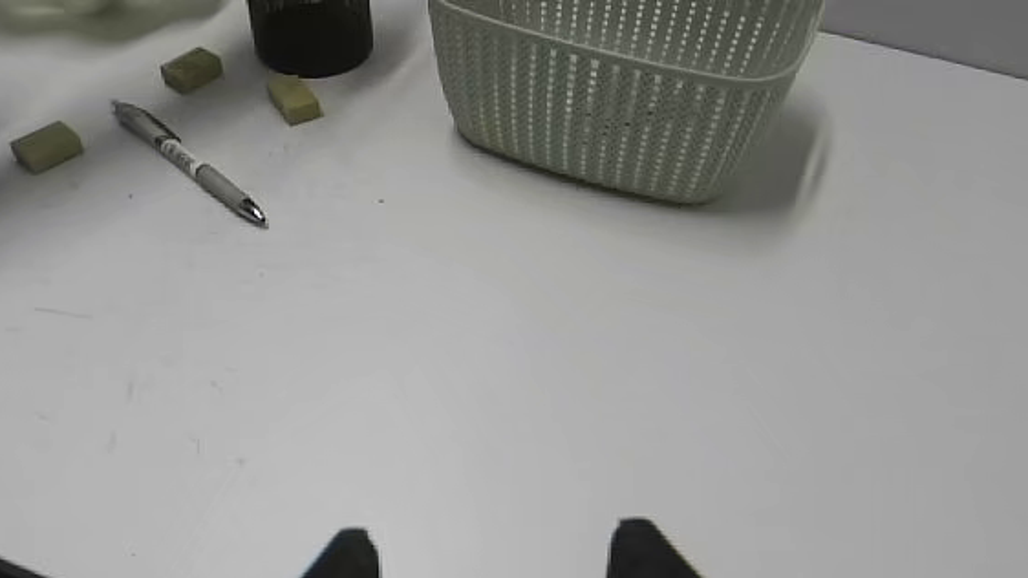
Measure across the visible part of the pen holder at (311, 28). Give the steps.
Physical span ≈ 7.6 cm
Edges: (253, 39), (372, 39)
Span in pixels = 372 − 253 = 119 px
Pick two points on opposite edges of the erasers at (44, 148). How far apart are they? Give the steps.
Physical span ≈ 3.6 cm
Edges: (17, 162), (76, 133)
Span in pixels = √((76 − 17)² + (162 − 133)²) = 66 px
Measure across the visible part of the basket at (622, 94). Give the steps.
Physical span ≈ 18.6 cm
Edges: (447, 103), (781, 103)
Span in pixels = 781 − 447 = 334 px
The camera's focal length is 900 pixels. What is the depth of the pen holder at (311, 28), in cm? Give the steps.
Depth = focal length × physical span / span in pixels = 900 × 7.6 / 119 = 57.5 cm
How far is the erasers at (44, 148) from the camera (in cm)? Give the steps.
Depth = focal length × physical span / span in pixels = 900 × 3.6 / 66 = 49.1 cm
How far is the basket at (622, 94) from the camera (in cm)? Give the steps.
Depth = focal length × physical span / span in pixels = 900 × 18.6 / 334 = 50.1 cm
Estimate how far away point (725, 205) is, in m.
0.518
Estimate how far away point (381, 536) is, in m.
0.379
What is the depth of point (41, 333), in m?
0.442
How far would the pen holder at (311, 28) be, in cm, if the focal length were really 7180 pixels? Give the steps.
Depth = focal length × physical span / span in pixels = 7180 × 7.6 / 119 = 458.6 cm
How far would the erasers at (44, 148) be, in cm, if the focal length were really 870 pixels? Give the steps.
Depth = focal length × physical span / span in pixels = 870 × 3.6 / 66 = 47.5 cm
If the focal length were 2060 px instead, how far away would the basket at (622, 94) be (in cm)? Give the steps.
Depth = focal length × physical span / span in pixels = 2060 × 18.6 / 334 = 114.7 cm
